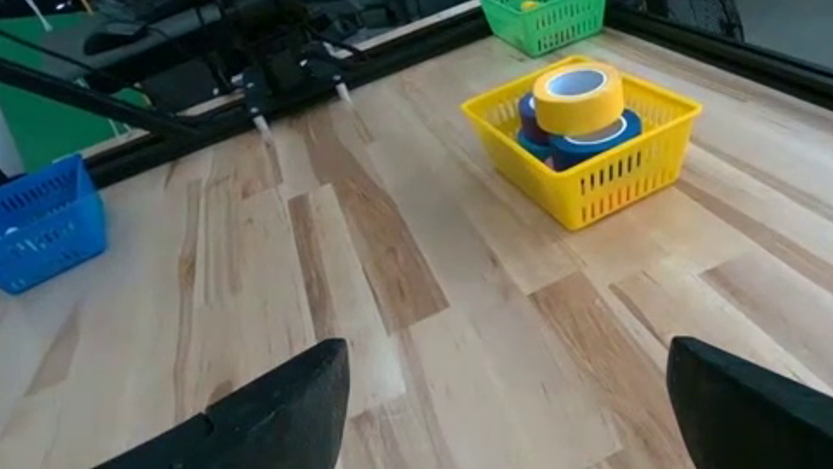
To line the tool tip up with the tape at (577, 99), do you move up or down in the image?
up

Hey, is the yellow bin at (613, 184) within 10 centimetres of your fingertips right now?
no

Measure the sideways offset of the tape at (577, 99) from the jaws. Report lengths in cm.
6.3 centimetres to the right

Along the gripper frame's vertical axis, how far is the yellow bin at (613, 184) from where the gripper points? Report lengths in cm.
2.4 centimetres down

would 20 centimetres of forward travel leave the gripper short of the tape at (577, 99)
yes

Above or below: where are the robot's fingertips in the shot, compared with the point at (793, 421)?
above

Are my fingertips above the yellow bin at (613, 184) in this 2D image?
no

